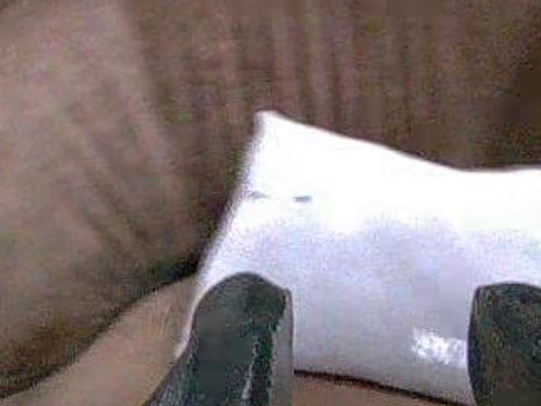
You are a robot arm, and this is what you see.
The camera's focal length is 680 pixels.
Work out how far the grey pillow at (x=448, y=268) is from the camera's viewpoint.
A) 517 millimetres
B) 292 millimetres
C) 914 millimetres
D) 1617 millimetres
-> A
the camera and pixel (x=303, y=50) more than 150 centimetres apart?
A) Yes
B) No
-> B
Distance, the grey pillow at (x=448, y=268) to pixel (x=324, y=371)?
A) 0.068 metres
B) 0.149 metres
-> B
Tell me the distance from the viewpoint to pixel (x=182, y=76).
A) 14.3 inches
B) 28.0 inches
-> B
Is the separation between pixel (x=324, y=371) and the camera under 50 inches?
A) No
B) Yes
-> B
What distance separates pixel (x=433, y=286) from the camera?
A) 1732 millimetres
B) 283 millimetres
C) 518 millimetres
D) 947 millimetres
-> C
